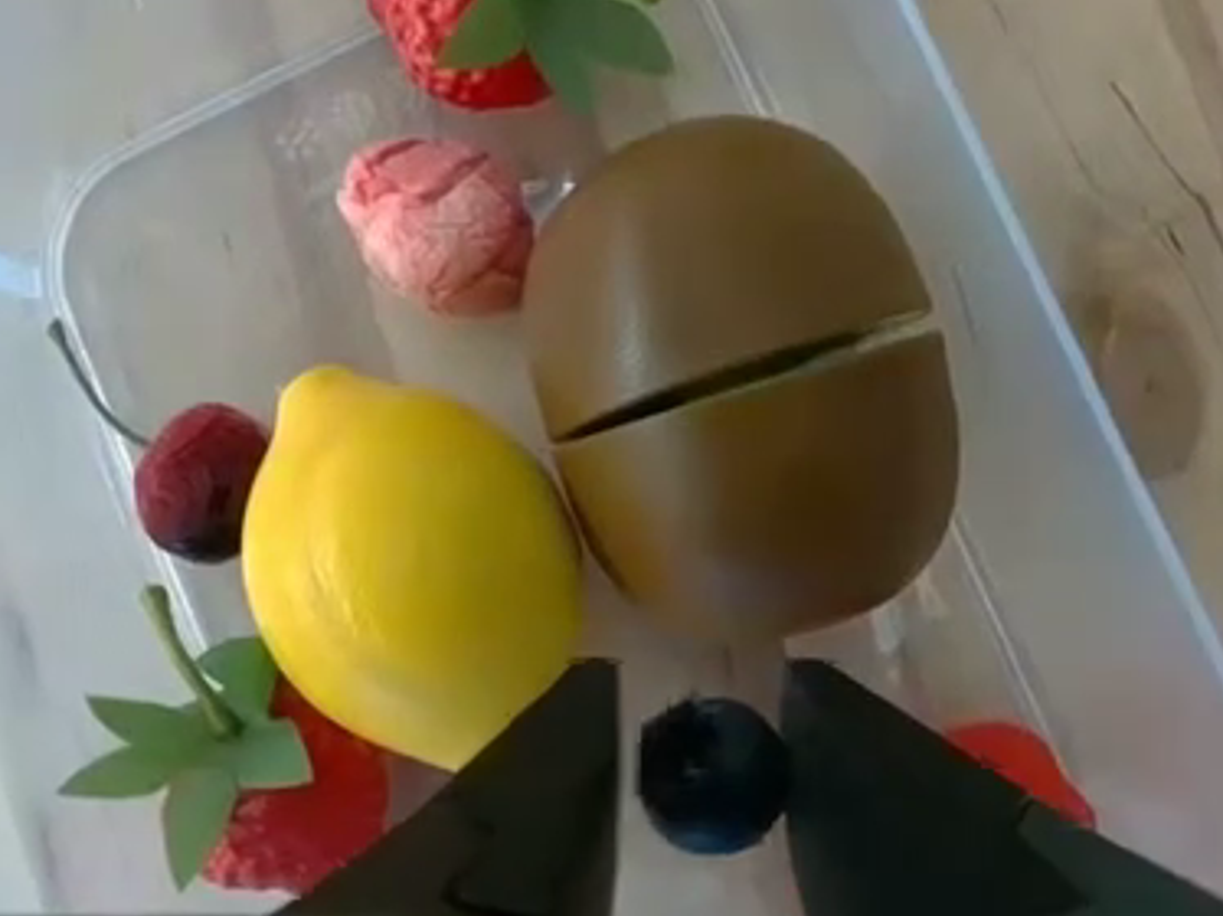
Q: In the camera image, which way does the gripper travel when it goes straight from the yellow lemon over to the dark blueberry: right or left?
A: Right.
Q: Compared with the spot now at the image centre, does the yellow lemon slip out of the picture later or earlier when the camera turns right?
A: Earlier.
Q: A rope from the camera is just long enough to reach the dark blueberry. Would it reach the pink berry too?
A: No.
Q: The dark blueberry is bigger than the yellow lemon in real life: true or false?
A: False.
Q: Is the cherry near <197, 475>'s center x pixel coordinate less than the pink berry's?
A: Yes.
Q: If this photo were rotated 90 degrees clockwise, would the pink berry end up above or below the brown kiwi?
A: Above.
